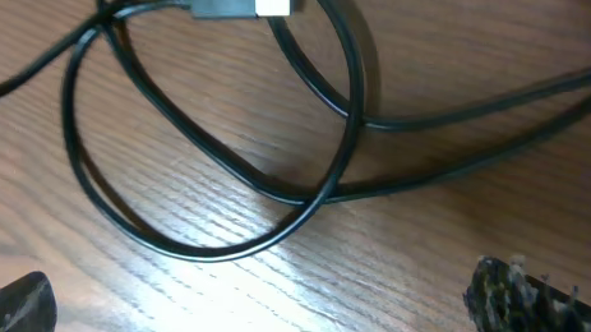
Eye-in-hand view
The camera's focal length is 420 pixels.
Input: From where this photo was taken, how far away is the surface at [18, 142]?
A: 17.9 centimeters
B: 5.5 centimeters
C: 9.9 centimeters
Output: A
Input: What's the length of the vector from the surface at [61, 19] to the surface at [562, 259]?
A: 14.3 centimeters
B: 46.4 centimeters
C: 21.2 centimeters
D: 31.4 centimeters
Output: C
Input: Less than 30 centimeters from the camera: is that where the surface at [239, 293] is?
A: Yes
B: No
Output: A
Input: Please verify whether the lens is less than 8.7 centimeters from the surface at [585, 106].
A: No
B: Yes
Output: A
